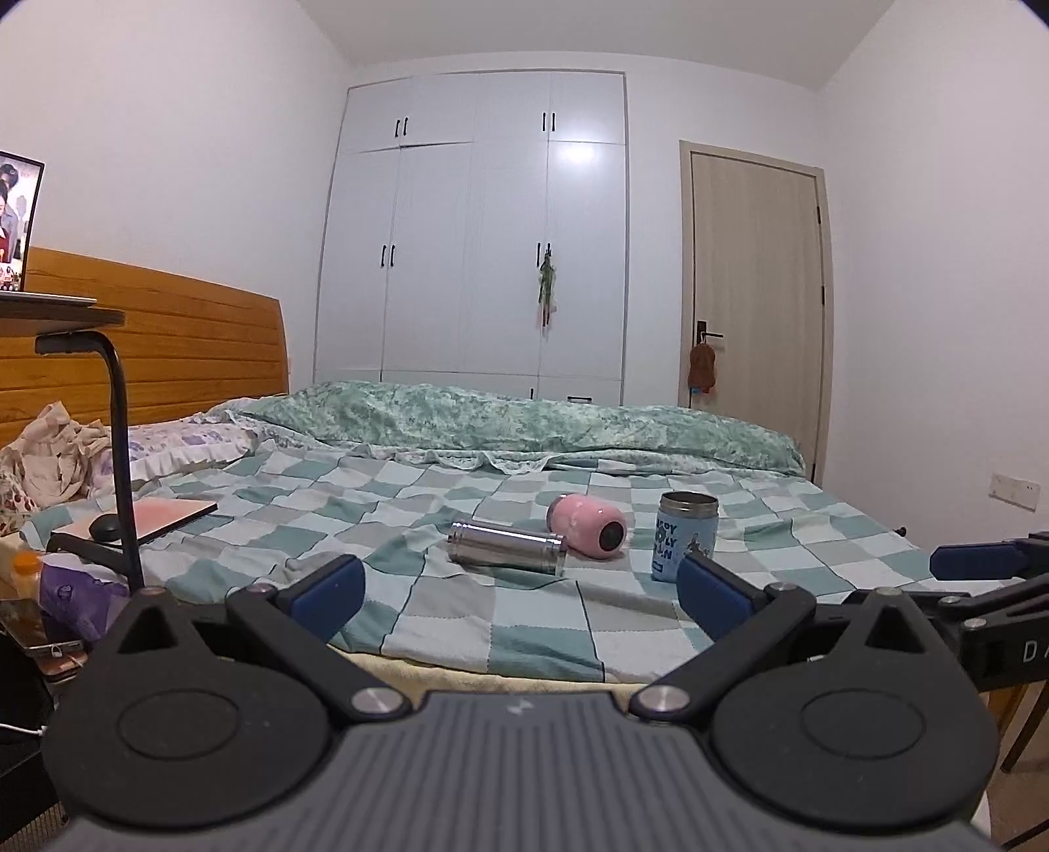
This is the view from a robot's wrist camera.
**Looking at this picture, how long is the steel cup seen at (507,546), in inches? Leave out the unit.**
6.3

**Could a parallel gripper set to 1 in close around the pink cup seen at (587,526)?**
nope

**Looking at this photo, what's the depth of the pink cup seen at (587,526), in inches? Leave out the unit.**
27.2

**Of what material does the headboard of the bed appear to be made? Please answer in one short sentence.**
The headboard appears to be made of wood.

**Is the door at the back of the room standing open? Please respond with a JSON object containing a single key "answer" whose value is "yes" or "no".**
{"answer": "no"}

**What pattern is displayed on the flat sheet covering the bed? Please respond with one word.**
Checkered

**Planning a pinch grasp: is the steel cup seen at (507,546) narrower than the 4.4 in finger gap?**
yep

